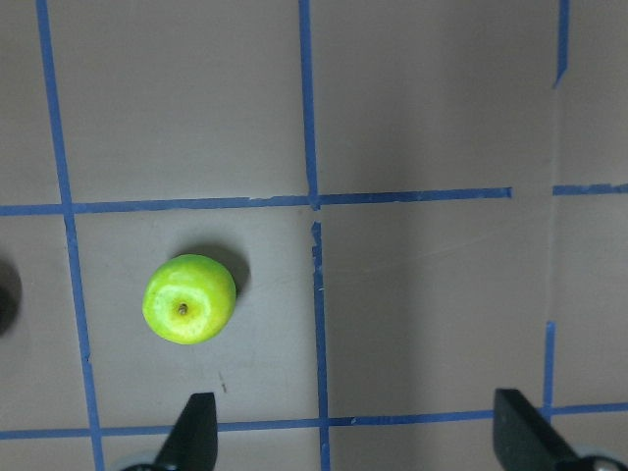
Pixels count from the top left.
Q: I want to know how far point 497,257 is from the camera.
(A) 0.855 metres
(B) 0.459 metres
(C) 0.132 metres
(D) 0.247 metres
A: B
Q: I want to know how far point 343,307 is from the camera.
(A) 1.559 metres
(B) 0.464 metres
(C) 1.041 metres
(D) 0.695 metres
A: B
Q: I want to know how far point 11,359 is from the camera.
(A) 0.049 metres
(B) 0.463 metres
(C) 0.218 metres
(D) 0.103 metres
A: B
